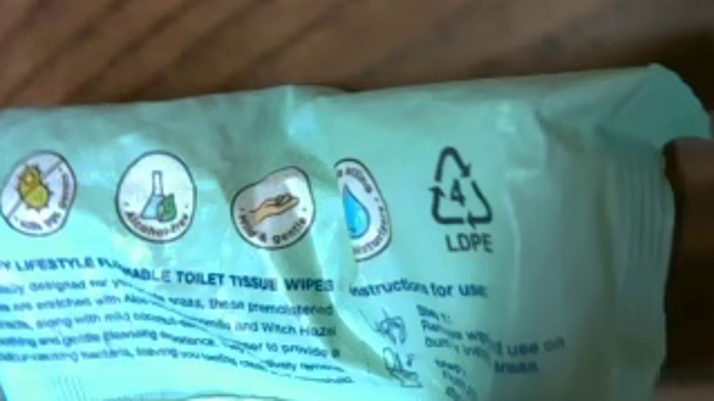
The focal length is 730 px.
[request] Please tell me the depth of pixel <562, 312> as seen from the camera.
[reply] 0.080 m.
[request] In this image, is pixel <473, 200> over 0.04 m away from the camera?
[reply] Yep.
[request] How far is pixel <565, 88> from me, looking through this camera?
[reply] 0.079 m.
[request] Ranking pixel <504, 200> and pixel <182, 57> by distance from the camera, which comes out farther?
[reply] Pixel <182, 57>.
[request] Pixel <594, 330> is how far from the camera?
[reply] 0.080 m.
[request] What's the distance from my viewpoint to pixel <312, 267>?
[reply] 0.097 m.
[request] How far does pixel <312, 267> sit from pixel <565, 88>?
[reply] 0.040 m.
